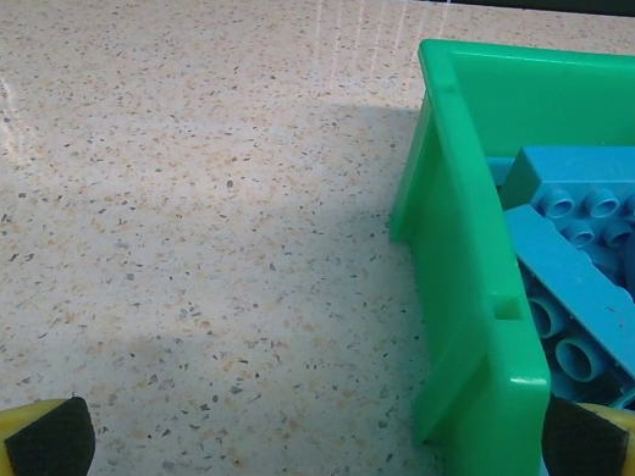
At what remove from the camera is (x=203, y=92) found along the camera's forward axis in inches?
11.64

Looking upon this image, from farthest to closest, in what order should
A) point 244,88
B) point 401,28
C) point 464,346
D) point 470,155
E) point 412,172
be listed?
point 401,28
point 244,88
point 412,172
point 470,155
point 464,346

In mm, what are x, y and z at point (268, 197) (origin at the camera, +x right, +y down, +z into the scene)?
(-25, -20, 237)

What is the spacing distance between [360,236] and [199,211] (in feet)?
0.255

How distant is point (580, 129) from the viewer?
198mm

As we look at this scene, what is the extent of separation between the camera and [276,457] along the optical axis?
15.4 cm

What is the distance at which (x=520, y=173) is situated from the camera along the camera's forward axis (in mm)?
170

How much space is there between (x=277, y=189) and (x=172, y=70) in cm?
13.3

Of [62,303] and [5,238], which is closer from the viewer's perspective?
[62,303]

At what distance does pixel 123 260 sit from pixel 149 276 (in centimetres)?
1.5

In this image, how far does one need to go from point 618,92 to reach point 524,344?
5.38 inches

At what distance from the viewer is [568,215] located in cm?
16.4

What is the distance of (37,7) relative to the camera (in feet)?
1.179

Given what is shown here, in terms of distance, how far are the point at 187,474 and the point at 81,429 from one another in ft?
0.237

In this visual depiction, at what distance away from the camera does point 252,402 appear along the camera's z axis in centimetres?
16.7

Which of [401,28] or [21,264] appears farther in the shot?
[401,28]

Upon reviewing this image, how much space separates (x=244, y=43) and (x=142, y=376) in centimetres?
25.5

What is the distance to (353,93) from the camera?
30.6 centimetres

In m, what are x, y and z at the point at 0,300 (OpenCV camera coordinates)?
(-0.127, 0.025, 0.187)

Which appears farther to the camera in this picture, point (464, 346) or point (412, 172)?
point (412, 172)

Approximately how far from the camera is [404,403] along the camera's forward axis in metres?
0.170

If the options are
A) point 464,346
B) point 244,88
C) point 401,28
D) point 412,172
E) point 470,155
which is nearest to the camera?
point 464,346

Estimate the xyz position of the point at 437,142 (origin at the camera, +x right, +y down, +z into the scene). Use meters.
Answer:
(0.043, -0.035, 0.174)
